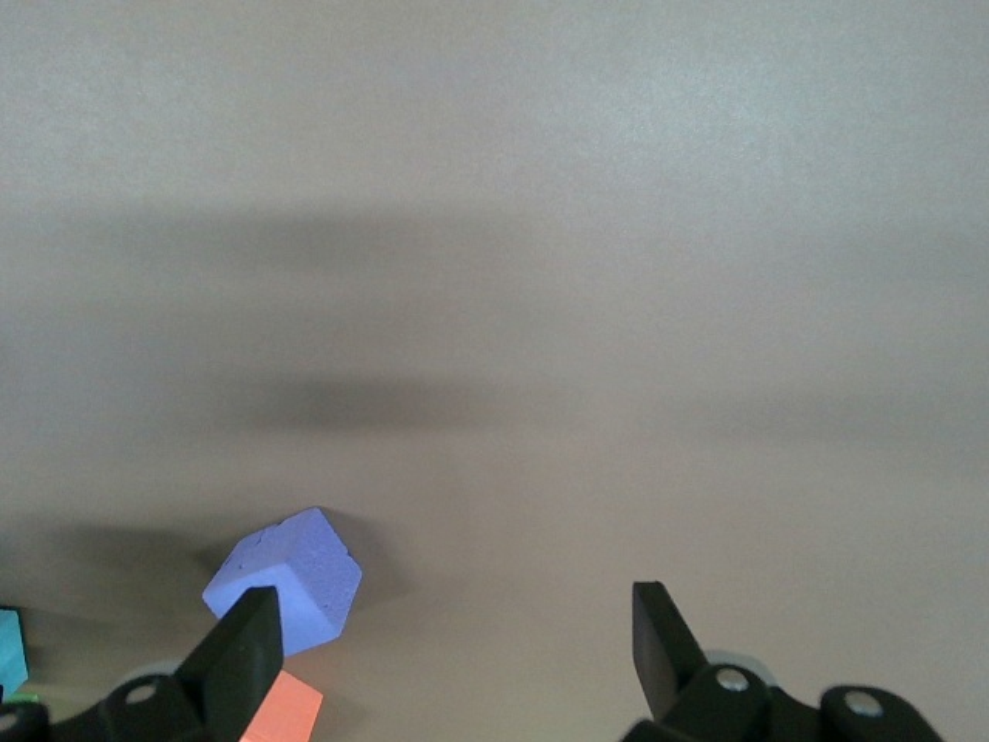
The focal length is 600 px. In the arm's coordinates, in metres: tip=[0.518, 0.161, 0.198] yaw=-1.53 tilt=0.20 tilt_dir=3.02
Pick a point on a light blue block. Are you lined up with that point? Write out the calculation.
Light blue block: at (300, 557)
Going straight down, the gripper lands at: (486, 369)
Offset right in the image ~ -0.109 m
Offset up in the image ~ -0.100 m
Image right, in the arm's axes = (cos(yaw), sin(yaw)) = (cos(-1.53), sin(-1.53)) = (0.041, -0.999)
Image up, in the arm's axes = (-sin(yaw), cos(yaw)) = (0.999, 0.041)
Move = offset right * image right + offset up * image up = -0.109 * (0.041, -0.999) + (-0.100) * (0.999, 0.041) = (-0.104, 0.105) m
New position = tip + move = (0.518, 0.161) + (-0.104, 0.105) = (0.414, 0.266) m
Distance to move = sqrt((-0.104)**2 + 0.105**2) = 0.148 m
Lined up (within 0.02 m)? 0.148 >= 0.02, so no
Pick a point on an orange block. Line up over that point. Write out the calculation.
Orange block: at (286, 714)
Going straight down, the gripper lands at: (486, 369)
Offset right in the image ~ -0.141 m
Offset up in the image ~ -0.238 m
Image right, in the arm's axes = (cos(yaw), sin(yaw)) = (cos(-1.53), sin(-1.53)) = (0.041, -0.999)
Image up, in the arm's axes = (-sin(yaw), cos(yaw)) = (0.999, 0.041)
Move = offset right * image right + offset up * image up = -0.141 * (0.041, -0.999) + (-0.238) * (0.999, 0.041) = (-0.244, 0.131) m
New position = tip + move = (0.518, 0.161) + (-0.244, 0.131) = (0.274, 0.292) m
Distance to move = sqrt((-0.244)**2 + 0.131**2) = 0.277 m
Already lined up (within 0.02 m)? 0.277 >= 0.02, so no
